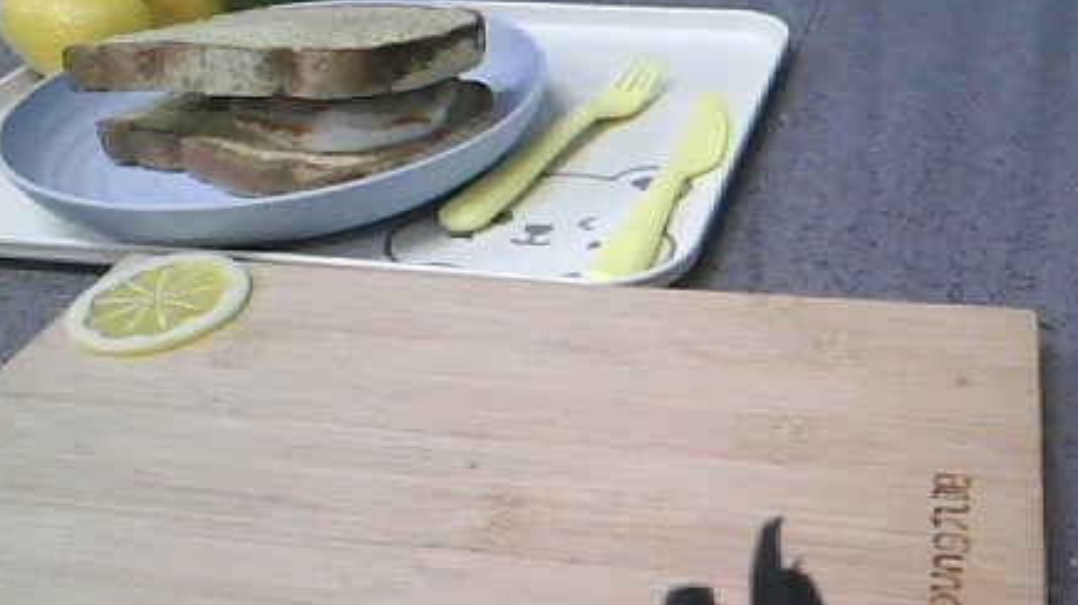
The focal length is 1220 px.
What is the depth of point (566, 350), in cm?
38.8
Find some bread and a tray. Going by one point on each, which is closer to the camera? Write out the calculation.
Bread: pixel (318, 48), depth ≈ 45.1 cm
Tray: pixel (714, 48), depth ≈ 61.6 cm
Comparison: 45.1 < 61.6
Closer: bread
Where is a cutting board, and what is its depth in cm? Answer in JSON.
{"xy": [301, 586], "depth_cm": 31.1}
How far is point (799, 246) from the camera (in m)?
0.465
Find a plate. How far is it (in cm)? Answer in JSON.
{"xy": [48, 147], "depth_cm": 51.3}
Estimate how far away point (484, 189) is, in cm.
48.9
